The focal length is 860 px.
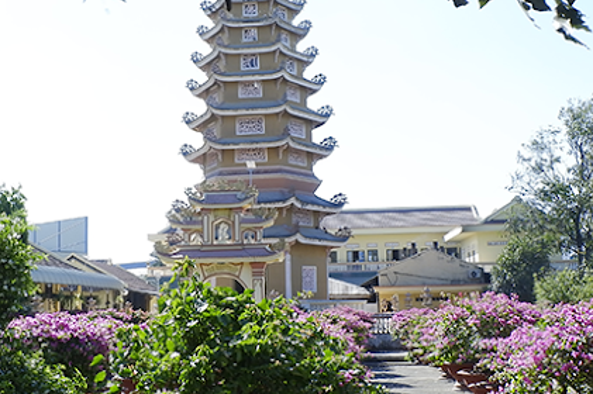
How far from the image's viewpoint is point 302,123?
32673 mm

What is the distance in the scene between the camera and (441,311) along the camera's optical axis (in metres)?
16.2

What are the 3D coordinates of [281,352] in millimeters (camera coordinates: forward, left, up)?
(4968, 93, -885)

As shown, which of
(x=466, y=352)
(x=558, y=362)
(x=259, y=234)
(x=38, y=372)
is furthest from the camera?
(x=259, y=234)

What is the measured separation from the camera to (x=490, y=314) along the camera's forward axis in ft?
46.9

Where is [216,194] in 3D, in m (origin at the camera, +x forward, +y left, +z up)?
(29.37, 2.75, 0.08)

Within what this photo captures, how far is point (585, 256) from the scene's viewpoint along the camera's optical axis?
121 feet

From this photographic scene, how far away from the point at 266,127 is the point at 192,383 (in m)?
27.1

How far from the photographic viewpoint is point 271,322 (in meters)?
5.27

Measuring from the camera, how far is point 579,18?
1977mm

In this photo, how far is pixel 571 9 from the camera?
1.97m

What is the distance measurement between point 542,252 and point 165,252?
676 inches

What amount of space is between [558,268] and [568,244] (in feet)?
26.4

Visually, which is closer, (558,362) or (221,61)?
(558,362)

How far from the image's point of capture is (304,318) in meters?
6.91

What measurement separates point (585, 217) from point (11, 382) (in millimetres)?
36424

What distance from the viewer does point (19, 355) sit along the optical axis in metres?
3.45

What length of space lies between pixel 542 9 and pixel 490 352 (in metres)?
11.8

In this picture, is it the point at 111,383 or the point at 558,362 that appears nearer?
the point at 111,383

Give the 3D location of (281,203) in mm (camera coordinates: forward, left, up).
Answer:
(30441, 566, -209)

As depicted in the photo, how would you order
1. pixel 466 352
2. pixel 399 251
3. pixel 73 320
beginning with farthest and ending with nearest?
pixel 399 251, pixel 466 352, pixel 73 320

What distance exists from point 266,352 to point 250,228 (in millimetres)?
24345

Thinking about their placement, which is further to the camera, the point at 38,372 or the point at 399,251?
the point at 399,251
